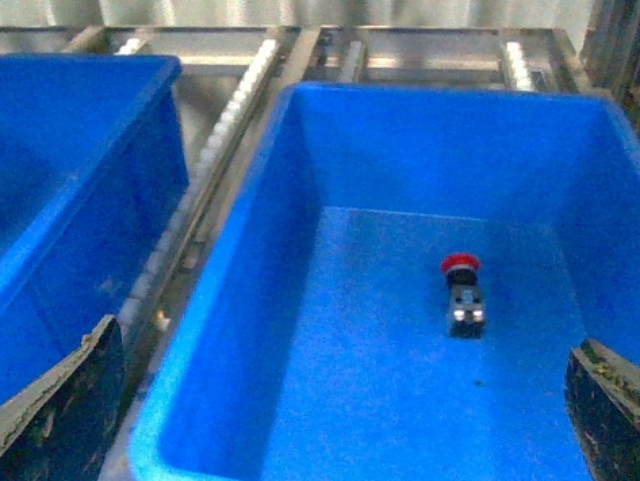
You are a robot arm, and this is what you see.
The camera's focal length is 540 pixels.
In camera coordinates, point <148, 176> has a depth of 622 mm.
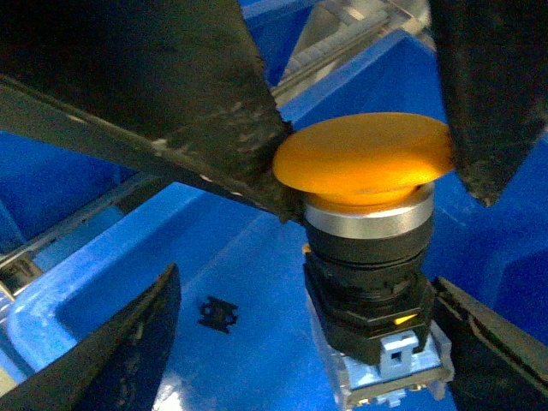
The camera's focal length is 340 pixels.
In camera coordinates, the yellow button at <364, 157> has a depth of 62 mm.
